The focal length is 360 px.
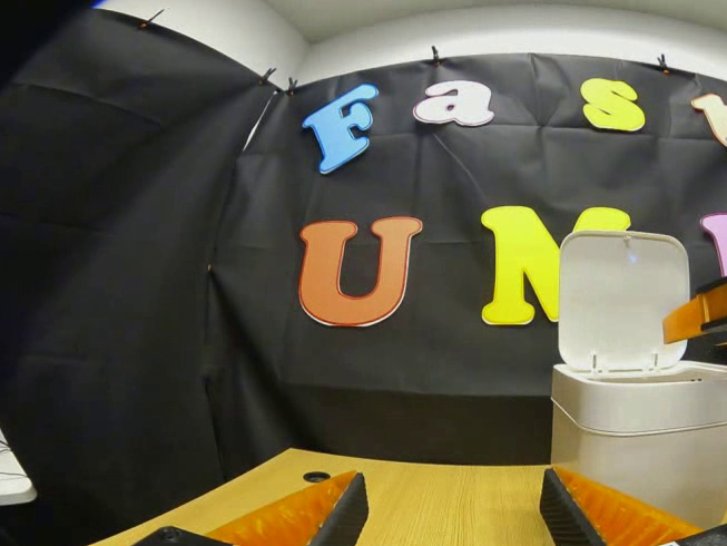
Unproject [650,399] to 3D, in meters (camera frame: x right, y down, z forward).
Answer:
(0.192, 0.093, 0.168)

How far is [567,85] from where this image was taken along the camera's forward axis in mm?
775

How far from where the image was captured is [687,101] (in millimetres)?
614

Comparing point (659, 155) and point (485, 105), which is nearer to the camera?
point (659, 155)

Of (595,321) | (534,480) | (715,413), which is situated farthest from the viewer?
(534,480)

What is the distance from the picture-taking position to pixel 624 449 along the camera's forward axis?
17.0cm

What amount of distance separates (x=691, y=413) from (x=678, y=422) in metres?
0.013

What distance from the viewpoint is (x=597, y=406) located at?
0.191 meters

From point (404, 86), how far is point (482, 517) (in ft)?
3.917

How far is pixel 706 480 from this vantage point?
13.2 centimetres

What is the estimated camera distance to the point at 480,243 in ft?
2.395

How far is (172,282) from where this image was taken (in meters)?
0.759

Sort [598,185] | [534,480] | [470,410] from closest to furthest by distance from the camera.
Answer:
1. [534,480]
2. [470,410]
3. [598,185]

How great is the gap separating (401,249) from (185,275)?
523 millimetres

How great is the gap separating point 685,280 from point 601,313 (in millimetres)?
134

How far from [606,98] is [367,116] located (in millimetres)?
678

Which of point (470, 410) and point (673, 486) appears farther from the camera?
point (470, 410)

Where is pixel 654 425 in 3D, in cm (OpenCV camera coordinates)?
(19.8, 11.6, 16.3)

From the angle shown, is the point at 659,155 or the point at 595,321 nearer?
the point at 595,321

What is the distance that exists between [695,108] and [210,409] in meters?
1.624

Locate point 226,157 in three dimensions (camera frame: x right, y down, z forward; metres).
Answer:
(-0.424, -0.394, 0.957)

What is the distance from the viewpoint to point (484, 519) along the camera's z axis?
0.358 metres

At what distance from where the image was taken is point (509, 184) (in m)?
0.756
